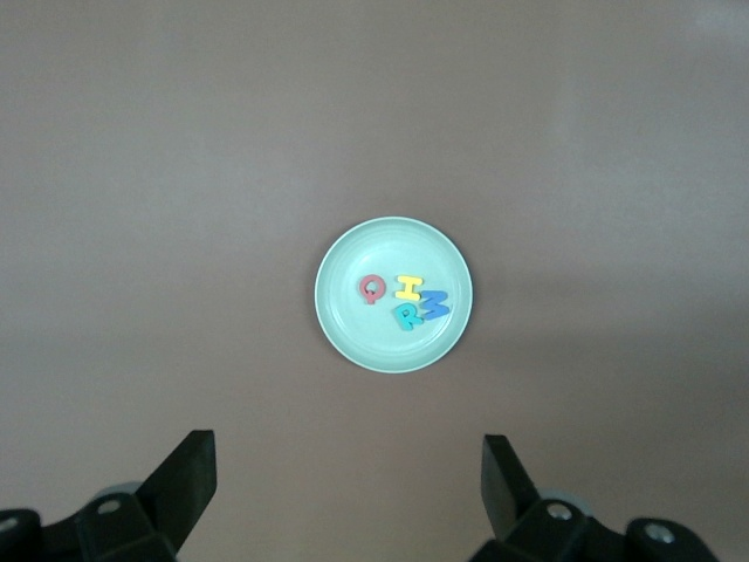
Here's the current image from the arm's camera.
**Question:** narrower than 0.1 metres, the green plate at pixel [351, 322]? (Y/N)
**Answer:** N.

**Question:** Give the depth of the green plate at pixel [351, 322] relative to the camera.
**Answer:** 60.0 centimetres.

